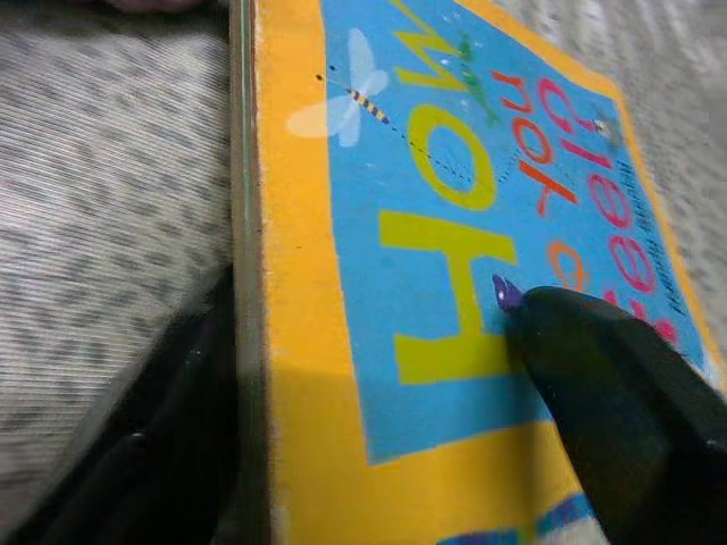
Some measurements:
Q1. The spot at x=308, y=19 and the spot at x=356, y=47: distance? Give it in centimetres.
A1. 1.3 cm.

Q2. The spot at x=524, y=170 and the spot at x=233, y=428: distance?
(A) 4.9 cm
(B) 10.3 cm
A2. (B)

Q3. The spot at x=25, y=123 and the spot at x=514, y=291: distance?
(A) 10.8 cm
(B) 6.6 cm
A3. (A)

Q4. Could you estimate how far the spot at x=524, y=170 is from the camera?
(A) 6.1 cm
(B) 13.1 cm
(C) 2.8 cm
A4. (B)

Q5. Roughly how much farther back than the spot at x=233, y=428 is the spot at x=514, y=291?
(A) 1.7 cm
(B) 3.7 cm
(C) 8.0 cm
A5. (B)

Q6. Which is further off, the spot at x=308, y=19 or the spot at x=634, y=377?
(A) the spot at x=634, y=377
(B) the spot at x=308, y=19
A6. (B)

